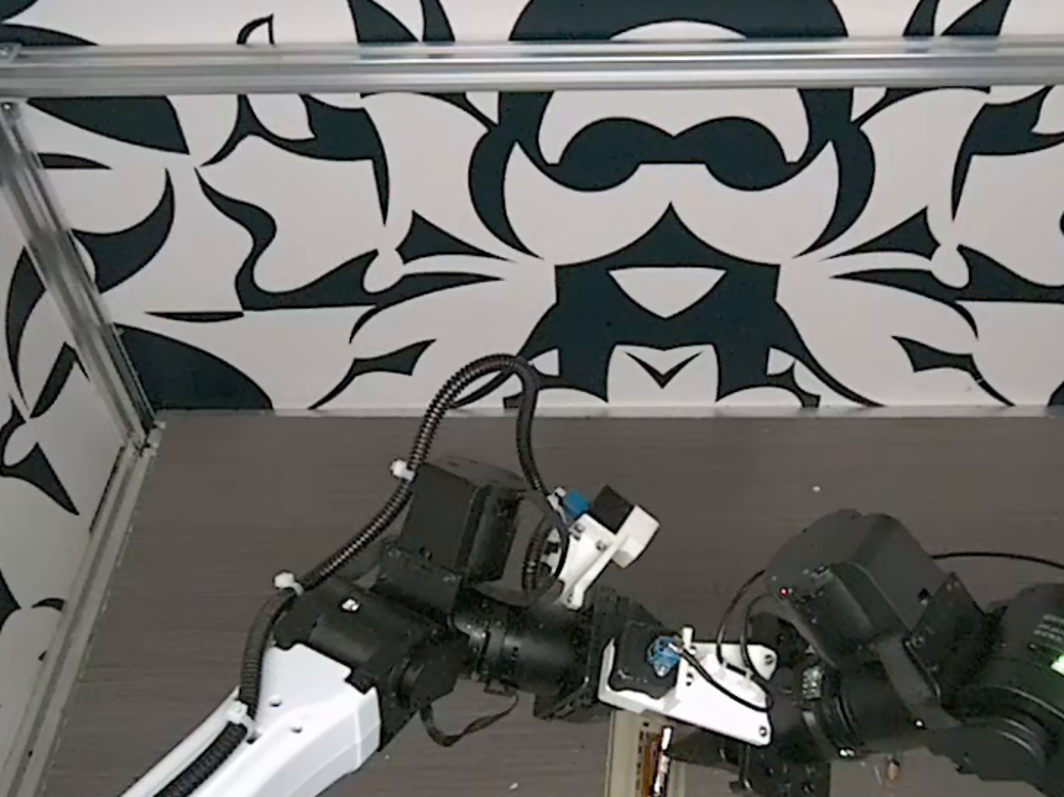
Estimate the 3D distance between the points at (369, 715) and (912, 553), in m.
0.274
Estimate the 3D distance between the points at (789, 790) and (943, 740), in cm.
12.1
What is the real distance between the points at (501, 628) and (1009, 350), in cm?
80.2
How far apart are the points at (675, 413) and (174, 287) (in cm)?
54.5
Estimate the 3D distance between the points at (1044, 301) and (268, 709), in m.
0.951
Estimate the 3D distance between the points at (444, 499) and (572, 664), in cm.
13.1
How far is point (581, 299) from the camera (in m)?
1.163
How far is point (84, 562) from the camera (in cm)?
117.6
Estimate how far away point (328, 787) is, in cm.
54.9
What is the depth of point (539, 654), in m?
0.657
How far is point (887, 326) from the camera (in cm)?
119.1
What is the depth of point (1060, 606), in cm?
48.0
